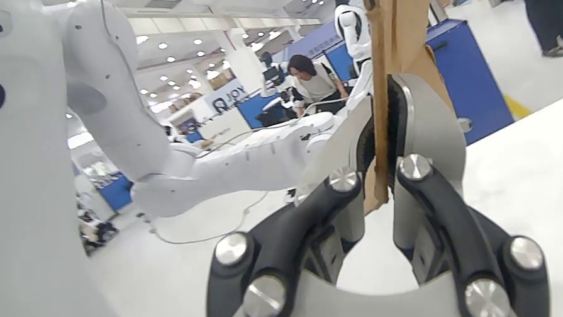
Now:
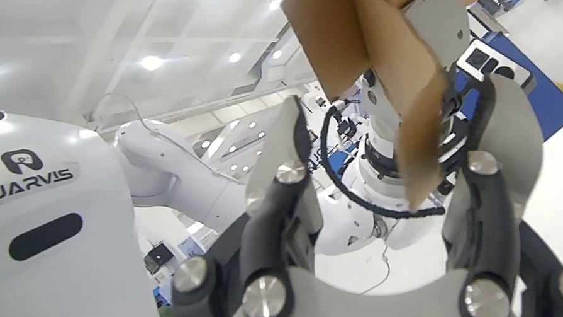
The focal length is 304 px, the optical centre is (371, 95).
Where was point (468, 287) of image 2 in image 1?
on the gripper
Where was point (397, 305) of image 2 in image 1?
on the gripper
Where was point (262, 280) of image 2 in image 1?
on the gripper
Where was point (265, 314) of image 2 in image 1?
on the gripper
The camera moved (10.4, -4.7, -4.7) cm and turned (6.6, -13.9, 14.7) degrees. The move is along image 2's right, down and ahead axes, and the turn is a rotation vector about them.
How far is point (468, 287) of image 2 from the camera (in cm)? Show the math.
In image 1: it moves with the camera, so can't triangulate
Estimated depth ≈ 5.8 cm
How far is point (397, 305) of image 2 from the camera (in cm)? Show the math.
In image 1: it moves with the camera, so can't triangulate
Estimated depth ≈ 5.7 cm
